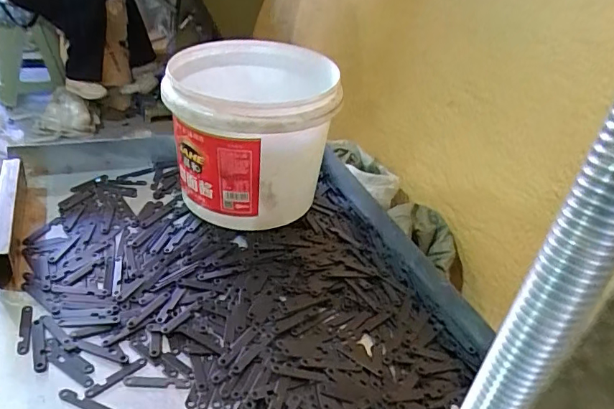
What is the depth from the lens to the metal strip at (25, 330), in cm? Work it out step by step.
Edges: (27, 305), (22, 355)
Actual size across the view ≈ 4.2 cm
Apparent size = √((27 - 22)² + (355 - 305)²) = 50 px
Focal length ≈ 500 px
Depth = focal length · actual size / apparent size = 500 · 4.2 / 50 = 42.0 cm
